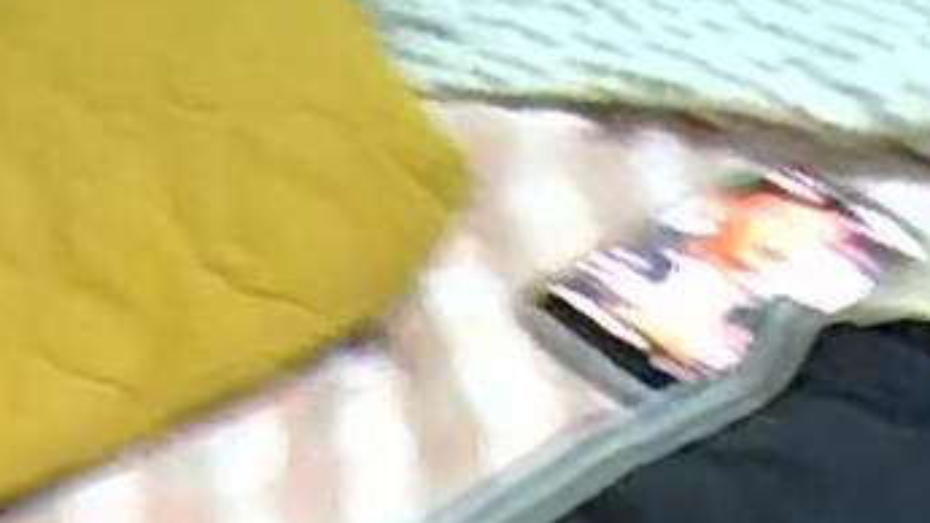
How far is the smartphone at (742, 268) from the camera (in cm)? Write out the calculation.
Opposite edges: (560, 361), (875, 201)
Physical span across the view ≈ 14.3 cm
Span in pixels = √((875 - 560)² + (361 - 201)²) = 353 px
Focal length ≈ 1890 px
Distance from the camera = focal length · physical span / span in pixels = 1890 · 14.3 / 353 = 76.6 cm
